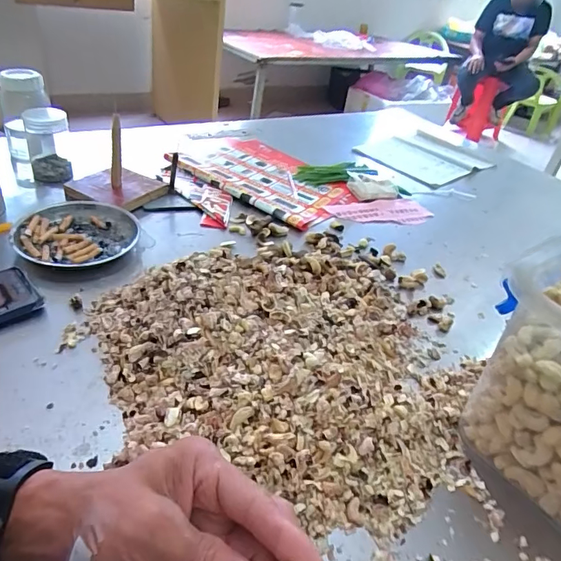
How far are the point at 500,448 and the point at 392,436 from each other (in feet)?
0.291

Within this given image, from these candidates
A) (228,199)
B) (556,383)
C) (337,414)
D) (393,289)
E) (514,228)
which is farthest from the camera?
(514,228)

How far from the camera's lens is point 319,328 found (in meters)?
0.441

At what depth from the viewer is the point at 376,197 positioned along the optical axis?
76.7cm

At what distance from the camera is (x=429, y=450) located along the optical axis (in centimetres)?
37.9

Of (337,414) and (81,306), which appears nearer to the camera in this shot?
(337,414)

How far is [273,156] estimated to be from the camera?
891mm

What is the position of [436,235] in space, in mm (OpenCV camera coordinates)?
(233, -67, 692)

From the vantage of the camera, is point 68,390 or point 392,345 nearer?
point 68,390

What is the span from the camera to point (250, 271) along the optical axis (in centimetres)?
49.1

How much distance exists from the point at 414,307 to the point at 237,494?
14.61 inches

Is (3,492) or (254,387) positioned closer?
(3,492)

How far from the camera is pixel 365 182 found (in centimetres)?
79.3

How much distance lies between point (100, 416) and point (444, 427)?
0.951ft

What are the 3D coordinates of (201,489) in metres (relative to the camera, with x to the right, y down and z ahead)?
(-0.040, 0.106, 0.225)

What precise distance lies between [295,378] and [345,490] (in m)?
0.087

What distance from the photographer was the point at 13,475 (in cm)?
23.3

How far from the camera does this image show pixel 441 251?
66.4 centimetres

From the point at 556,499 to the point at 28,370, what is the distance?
43.5 cm

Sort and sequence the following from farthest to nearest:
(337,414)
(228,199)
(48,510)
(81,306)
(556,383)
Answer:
(228,199), (81,306), (337,414), (556,383), (48,510)

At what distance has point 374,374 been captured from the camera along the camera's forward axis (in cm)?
42.3

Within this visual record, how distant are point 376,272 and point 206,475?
40.7 centimetres

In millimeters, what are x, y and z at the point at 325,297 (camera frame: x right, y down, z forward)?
(49, 19, 504)
